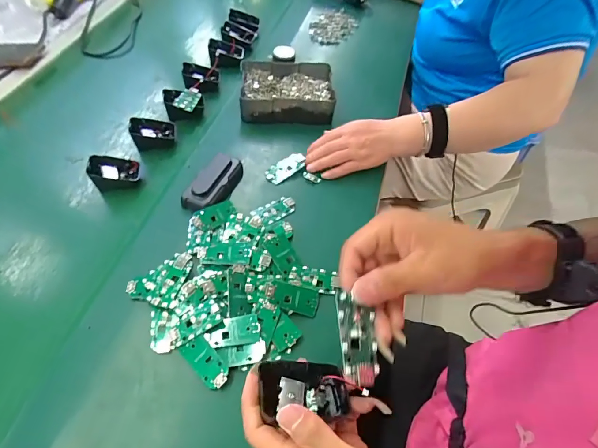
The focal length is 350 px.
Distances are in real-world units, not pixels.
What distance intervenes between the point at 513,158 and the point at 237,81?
0.592m

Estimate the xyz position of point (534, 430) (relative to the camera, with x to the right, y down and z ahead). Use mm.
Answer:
(184, 163, 274)

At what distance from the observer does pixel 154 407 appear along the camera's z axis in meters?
0.331

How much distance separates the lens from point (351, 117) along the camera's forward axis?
904 mm

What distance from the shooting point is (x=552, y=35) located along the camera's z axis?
0.514 meters

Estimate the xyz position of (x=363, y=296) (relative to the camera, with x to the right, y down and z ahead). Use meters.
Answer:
(0.046, 0.054, 0.253)

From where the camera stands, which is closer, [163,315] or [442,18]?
[163,315]

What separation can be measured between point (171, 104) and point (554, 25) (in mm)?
565

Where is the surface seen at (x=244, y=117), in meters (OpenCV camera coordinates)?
(-0.096, -0.180, 0.605)

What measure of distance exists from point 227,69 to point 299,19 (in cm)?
43.8

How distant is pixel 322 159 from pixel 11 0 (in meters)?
0.940

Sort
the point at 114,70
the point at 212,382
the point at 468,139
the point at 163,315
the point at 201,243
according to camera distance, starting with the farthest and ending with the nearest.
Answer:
the point at 114,70, the point at 468,139, the point at 201,243, the point at 163,315, the point at 212,382

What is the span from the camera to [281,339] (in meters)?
0.375

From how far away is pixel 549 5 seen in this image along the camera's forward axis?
49.9 cm

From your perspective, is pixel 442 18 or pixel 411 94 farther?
pixel 411 94

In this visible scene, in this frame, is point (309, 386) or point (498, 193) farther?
point (498, 193)

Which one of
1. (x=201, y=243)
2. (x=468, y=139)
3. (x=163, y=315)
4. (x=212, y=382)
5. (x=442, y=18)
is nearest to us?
(x=212, y=382)

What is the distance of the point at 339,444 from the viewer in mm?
213

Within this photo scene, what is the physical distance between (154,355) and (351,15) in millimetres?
887

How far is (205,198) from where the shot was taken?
47.5 cm

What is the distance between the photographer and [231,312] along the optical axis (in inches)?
15.07

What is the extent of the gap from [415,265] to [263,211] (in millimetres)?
276

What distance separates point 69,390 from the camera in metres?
0.331
